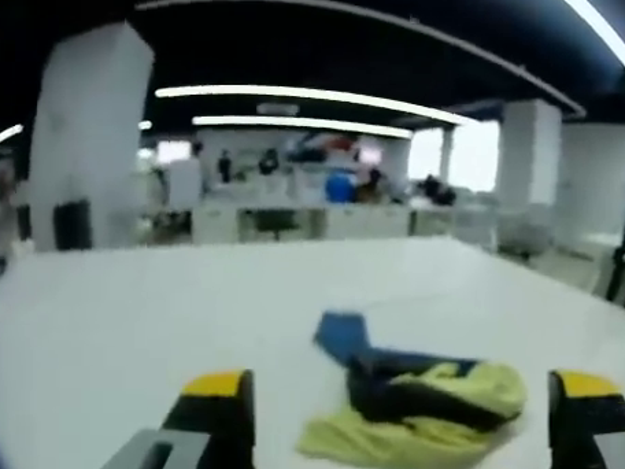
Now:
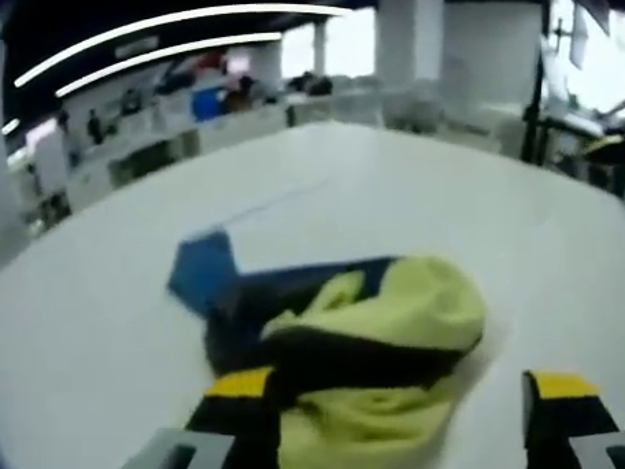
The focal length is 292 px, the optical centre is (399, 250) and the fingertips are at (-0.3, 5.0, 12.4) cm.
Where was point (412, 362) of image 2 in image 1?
[473, 414]
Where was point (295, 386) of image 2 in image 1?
[403, 412]
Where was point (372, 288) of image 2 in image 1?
[463, 373]
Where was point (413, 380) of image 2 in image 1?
[472, 425]
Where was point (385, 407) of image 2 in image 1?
[453, 433]
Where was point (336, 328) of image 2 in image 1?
[437, 386]
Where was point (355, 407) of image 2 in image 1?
[435, 429]
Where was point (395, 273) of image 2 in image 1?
[479, 368]
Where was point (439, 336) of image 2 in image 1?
[493, 404]
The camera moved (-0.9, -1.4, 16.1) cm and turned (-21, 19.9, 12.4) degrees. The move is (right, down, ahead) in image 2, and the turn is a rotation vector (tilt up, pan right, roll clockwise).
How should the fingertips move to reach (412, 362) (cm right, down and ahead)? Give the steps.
In image 1: (473, 414)
Lens distortion: too large to triangulate
Depth by eye ≈ 17.4 cm
Right of the camera ≈ 0.8 cm
Down from the camera ≈ 7.1 cm
From the fingertips = (right, down, depth) − fingertips = (0.8, 7.1, 17.4) − (-0.3, 5.0, 12.4) = (1.1, 2.1, 5.0) cm
Would the fingertips close on that exact spot? no
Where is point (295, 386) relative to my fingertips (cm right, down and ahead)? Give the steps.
In image 1: (403, 412)
Lens distortion: too large to triangulate
Depth by eye ≈ 16.5 cm
Right of the camera ≈ -6.7 cm
Down from the camera ≈ 8.7 cm
From the fingertips = (right, down, depth) − fingertips = (-6.7, 8.7, 16.5) − (-0.3, 5.0, 12.4) = (-6.4, 3.7, 4.1) cm
Would the fingertips close on that exact spot? no
